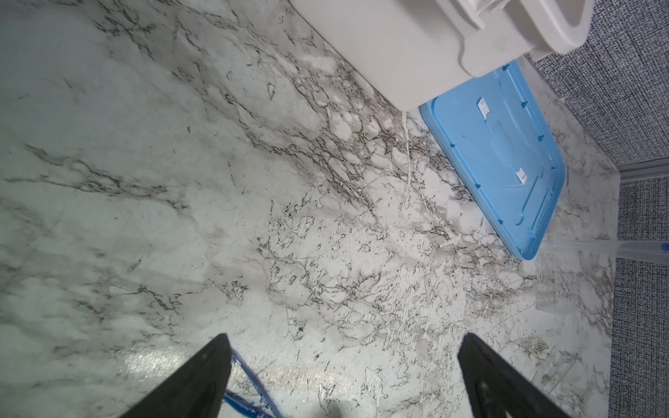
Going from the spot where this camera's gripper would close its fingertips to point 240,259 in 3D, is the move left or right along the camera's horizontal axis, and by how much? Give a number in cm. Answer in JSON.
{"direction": "left", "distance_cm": 9.4}

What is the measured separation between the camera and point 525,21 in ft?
0.530

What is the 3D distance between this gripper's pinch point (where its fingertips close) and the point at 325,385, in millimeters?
189

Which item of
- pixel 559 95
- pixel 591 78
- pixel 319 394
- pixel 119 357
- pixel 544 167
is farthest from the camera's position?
pixel 559 95

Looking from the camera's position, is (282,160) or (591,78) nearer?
(282,160)

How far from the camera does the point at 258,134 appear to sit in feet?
0.750

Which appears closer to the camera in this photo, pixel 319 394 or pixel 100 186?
pixel 100 186

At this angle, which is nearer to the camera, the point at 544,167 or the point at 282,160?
the point at 282,160

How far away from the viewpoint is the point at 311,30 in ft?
0.853

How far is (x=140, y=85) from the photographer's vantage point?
190 mm

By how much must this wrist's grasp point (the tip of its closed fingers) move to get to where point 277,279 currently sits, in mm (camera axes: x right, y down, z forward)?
(-64, 8, 134)

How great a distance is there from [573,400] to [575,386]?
25 mm

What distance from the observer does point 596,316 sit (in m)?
0.539

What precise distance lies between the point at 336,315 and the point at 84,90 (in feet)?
0.907

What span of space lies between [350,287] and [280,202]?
0.117m

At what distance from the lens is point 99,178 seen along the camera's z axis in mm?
175

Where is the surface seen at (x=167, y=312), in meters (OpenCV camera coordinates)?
(-0.143, 0.074, 0.189)

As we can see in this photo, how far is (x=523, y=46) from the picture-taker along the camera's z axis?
177mm

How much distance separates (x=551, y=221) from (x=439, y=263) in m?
0.328

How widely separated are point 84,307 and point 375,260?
0.252 meters

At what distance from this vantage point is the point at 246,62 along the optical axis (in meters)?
0.227

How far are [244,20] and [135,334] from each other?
10.84 inches

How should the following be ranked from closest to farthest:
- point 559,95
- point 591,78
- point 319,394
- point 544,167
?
1. point 319,394
2. point 544,167
3. point 591,78
4. point 559,95

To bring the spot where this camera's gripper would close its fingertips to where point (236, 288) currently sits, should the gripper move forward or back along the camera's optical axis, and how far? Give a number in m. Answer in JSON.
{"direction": "forward", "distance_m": 0.118}

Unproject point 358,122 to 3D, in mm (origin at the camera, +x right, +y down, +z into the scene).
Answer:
(18, -103, 281)

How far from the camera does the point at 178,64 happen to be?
20.2cm

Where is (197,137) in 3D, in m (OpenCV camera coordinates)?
(-0.129, -0.063, 0.205)
